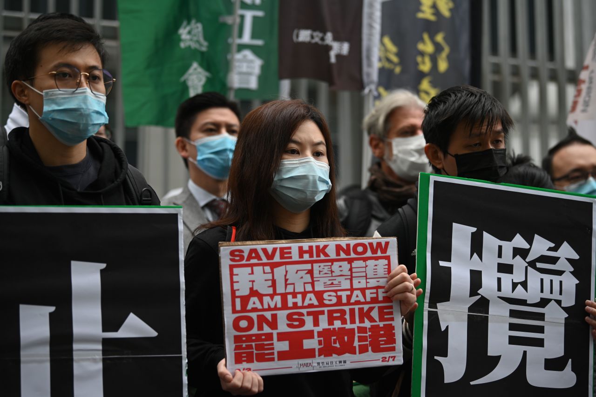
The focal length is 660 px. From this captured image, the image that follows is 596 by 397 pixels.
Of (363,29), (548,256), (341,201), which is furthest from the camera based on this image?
(363,29)

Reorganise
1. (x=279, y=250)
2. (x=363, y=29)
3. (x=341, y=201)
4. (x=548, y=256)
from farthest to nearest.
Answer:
(x=363, y=29) → (x=341, y=201) → (x=548, y=256) → (x=279, y=250)

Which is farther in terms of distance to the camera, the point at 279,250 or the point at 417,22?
the point at 417,22

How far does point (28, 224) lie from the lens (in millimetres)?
2279

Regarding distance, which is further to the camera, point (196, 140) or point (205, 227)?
point (196, 140)

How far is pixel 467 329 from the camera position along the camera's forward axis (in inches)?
105

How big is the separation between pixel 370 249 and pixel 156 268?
0.78 metres

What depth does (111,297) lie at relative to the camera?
2305 millimetres

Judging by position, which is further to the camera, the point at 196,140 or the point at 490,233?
the point at 196,140

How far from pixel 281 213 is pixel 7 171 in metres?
1.05

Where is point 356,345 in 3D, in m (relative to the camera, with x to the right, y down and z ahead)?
(0.21, 0.53, 2.42)

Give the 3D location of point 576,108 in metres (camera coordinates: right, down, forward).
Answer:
(2.28, -0.74, 5.45)

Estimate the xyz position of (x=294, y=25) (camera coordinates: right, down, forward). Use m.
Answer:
(-0.03, -1.48, 5.67)

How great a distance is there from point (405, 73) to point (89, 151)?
398 centimetres

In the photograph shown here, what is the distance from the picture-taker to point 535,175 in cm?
367

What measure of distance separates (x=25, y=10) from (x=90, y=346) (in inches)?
191

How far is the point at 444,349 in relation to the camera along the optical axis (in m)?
2.62

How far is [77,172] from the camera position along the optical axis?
104 inches

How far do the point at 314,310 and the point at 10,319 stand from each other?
104 centimetres

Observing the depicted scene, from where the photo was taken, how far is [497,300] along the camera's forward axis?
2717 millimetres

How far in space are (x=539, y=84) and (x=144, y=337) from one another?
7.01 meters

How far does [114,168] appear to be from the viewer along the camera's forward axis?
8.96ft

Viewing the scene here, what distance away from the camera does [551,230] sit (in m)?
2.87
